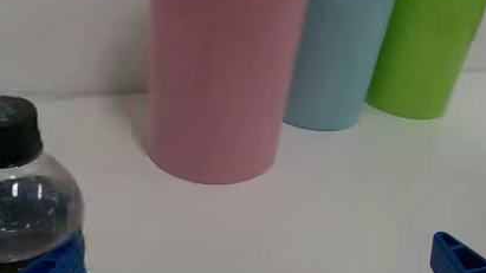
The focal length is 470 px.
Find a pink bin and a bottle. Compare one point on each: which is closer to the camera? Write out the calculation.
Pink bin: at (224, 65), depth ~ 42.4 cm
Bottle: at (25, 206), depth ~ 22.0 cm
Compare the depths: 22.0 < 42.4
Closer: bottle
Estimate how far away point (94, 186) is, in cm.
46.4
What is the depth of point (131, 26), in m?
0.602
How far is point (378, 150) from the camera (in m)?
0.608
